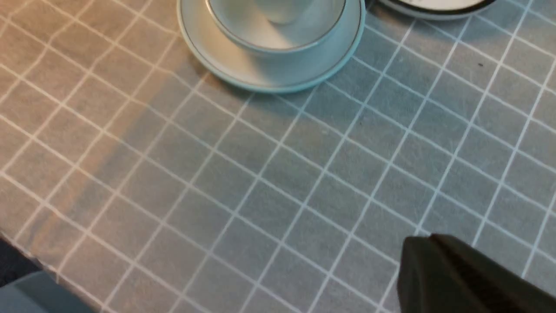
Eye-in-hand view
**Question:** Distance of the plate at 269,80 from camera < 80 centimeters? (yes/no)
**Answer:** Yes

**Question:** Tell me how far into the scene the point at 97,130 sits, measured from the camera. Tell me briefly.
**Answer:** Estimated at 35.6 centimeters.

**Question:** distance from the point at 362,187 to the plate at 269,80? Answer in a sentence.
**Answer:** I get 13.0 centimeters.

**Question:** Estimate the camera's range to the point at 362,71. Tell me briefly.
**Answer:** About 38.9 centimeters.

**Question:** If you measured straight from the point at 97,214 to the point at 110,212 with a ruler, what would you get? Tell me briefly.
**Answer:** About 1.1 centimeters.

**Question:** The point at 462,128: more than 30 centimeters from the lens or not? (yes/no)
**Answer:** Yes

